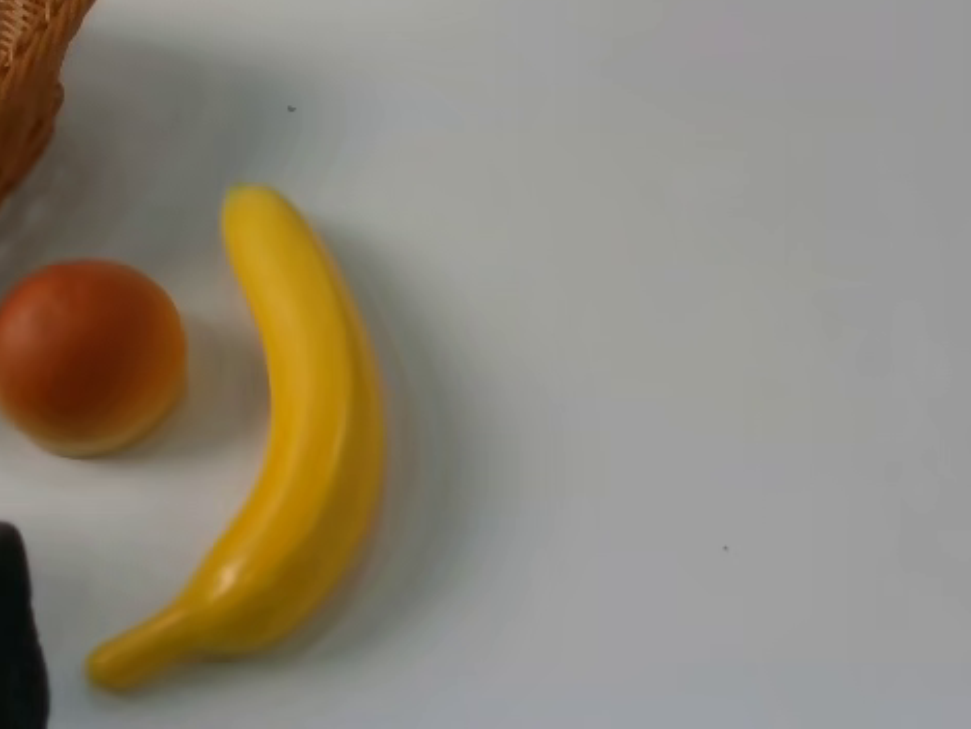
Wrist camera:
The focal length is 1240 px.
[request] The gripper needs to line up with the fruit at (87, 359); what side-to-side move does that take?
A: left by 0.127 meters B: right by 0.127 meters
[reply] A: left by 0.127 meters
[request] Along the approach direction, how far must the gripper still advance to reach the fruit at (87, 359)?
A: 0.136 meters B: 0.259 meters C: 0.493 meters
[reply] B: 0.259 meters
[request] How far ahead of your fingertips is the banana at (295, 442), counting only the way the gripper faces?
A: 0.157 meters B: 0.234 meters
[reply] B: 0.234 meters
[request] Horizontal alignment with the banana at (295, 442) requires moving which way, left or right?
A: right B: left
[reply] B: left
